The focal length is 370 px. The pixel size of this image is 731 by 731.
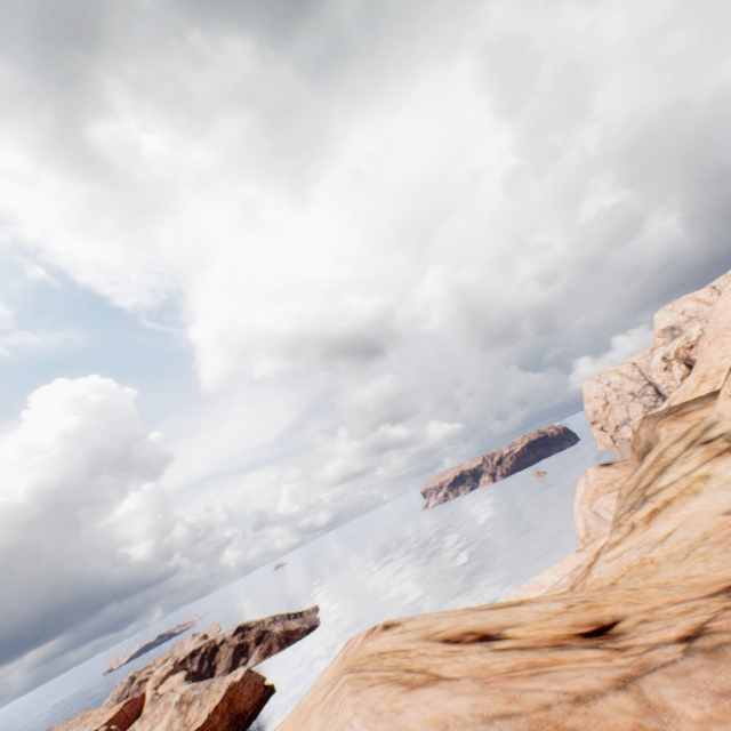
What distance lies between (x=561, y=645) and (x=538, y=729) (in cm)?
187

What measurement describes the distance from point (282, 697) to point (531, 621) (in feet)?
283

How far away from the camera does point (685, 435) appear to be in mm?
12242

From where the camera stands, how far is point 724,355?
19859 mm

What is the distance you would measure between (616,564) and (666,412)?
10059 mm

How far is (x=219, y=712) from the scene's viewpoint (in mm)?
59344

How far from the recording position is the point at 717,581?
5.04 m

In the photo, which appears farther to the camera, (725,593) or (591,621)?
(591,621)

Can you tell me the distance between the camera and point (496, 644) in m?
4.88

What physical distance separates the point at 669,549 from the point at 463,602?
76586 millimetres

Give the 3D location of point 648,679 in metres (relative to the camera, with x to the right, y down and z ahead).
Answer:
(2.46, 2.73, 3.18)

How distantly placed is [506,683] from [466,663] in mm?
893

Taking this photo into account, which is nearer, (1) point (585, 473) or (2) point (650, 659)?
(2) point (650, 659)

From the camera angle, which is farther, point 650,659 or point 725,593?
point 725,593

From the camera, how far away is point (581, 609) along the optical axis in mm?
6012

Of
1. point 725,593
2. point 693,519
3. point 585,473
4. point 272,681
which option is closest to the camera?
point 725,593

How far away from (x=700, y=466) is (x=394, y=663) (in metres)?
10.7

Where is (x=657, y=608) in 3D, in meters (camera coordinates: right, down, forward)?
(3.90, 3.24, 4.88)

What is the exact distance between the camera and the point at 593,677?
339 centimetres

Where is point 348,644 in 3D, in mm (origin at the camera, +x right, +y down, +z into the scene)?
(-419, 7068, 9250)

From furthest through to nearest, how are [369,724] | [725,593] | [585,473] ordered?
1. [585,473]
2. [725,593]
3. [369,724]

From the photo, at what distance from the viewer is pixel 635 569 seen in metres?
7.38

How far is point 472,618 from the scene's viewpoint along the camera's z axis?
6.66 m
